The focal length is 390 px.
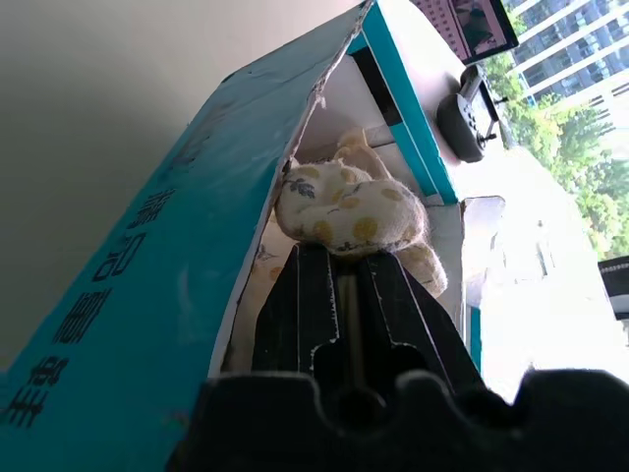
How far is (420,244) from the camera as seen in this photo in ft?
0.32

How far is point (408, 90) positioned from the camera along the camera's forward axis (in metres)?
0.20

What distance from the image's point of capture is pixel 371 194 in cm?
8.7

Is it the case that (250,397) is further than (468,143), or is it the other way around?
(468,143)

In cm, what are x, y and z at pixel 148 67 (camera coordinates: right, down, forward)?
(-8.8, -9.1, 21.1)

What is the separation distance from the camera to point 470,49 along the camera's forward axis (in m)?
0.79

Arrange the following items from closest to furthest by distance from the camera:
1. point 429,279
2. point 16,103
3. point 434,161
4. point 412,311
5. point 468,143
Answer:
point 412,311
point 429,279
point 16,103
point 434,161
point 468,143

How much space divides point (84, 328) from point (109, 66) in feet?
0.50

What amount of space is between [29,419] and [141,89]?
0.17m

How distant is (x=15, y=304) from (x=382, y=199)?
12.9 cm

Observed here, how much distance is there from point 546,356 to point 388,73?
0.36 m

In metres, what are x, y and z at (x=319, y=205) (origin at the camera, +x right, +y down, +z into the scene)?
(0.002, -0.007, 0.090)

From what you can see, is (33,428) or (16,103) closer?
(33,428)

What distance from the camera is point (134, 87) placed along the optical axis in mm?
200

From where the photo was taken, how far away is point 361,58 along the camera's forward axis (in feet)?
0.63

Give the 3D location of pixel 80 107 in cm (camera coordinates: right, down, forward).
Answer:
(-10.5, -5.7, 17.5)

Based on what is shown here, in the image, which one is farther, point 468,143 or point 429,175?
point 468,143

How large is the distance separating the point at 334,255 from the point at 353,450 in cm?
4.4

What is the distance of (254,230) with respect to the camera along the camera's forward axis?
7.8 centimetres

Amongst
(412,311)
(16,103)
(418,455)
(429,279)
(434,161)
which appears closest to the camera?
(418,455)

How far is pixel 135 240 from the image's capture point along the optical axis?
10.9 centimetres

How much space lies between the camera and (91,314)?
0.10 meters
